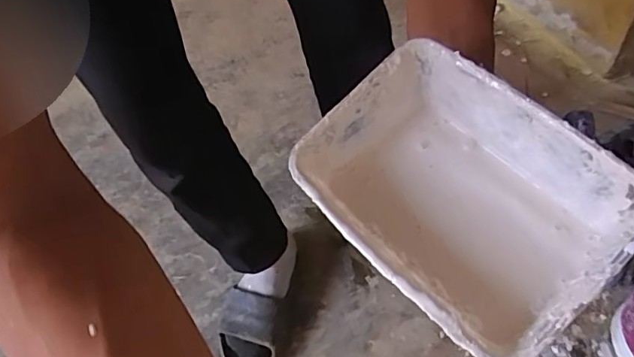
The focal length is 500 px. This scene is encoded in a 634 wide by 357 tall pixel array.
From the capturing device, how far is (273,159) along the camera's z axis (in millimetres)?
1068

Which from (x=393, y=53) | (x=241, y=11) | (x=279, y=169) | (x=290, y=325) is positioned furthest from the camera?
(x=241, y=11)

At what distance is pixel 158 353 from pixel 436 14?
0.936ft

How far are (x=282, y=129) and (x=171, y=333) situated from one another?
875 mm

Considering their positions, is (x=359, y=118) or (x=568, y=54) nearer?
(x=359, y=118)

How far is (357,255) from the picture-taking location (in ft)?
2.960

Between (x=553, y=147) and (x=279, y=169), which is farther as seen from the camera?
(x=279, y=169)

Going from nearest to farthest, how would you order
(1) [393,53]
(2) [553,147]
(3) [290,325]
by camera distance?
1. (2) [553,147]
2. (1) [393,53]
3. (3) [290,325]

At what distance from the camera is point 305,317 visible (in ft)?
2.756

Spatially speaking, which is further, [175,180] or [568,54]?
[568,54]

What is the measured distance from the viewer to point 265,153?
107.9 cm

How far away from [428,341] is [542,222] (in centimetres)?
55.6

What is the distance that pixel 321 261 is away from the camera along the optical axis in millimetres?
915

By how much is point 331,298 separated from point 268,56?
2.220 ft

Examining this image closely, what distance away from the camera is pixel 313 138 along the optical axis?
304 millimetres

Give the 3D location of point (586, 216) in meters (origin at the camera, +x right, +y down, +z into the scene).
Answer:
(0.154, 0.022, 0.277)

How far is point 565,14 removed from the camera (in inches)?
44.16

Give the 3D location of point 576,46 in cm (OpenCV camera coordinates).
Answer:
(59.4, -30.1, 112.5)

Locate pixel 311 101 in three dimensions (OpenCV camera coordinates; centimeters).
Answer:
(-1.1, -17.8, 116.8)

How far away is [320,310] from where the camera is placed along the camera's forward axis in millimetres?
846

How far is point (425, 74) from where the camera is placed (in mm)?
320

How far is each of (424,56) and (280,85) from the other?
928mm

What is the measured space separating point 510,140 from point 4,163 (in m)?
0.293
